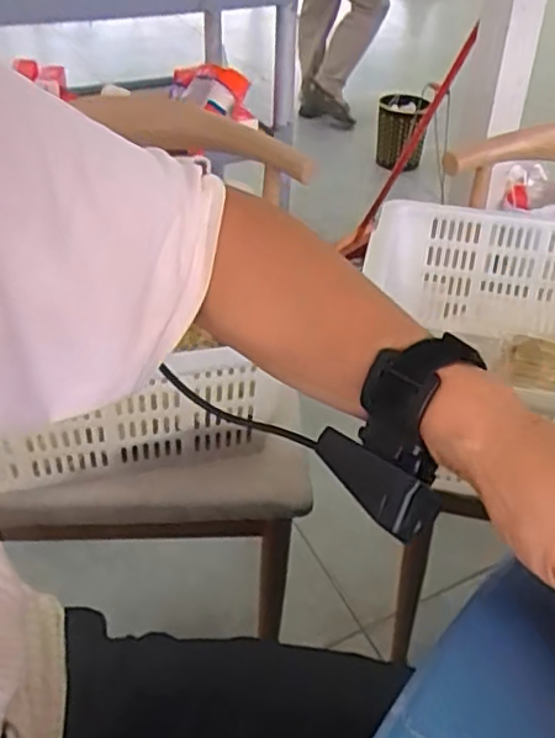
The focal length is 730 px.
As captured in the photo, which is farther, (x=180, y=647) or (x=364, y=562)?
(x=364, y=562)

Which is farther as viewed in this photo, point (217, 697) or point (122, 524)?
point (122, 524)

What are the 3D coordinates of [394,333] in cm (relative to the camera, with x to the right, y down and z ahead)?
(5.9, -1.8, 36.6)

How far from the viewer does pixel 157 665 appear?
580 mm

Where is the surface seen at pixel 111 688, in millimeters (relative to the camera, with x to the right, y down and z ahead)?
(-122, 234, 562)

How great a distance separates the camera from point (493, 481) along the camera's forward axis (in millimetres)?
322

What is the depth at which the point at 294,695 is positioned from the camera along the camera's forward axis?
57.6 cm

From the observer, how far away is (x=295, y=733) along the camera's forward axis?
0.56 metres

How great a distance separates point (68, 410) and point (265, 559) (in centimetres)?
52.6

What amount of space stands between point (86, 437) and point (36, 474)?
76 millimetres

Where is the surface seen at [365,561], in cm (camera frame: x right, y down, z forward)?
(14.8, 31.9, 123.5)

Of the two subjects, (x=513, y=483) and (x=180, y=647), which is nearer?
(x=513, y=483)

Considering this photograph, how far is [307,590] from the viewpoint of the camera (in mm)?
1240

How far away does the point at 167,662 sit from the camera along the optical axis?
1.911 feet

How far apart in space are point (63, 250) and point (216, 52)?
2081 mm

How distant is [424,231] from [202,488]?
18.48 inches

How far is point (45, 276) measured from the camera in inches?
13.33

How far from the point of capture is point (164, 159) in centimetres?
41.7

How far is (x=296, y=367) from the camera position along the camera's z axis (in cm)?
41.2

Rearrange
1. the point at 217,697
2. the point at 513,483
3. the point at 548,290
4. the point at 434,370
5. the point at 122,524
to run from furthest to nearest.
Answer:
the point at 548,290, the point at 122,524, the point at 217,697, the point at 434,370, the point at 513,483

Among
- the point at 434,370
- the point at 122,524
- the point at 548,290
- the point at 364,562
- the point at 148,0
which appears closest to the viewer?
the point at 434,370

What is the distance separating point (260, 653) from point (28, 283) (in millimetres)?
387

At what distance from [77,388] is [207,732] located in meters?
0.30
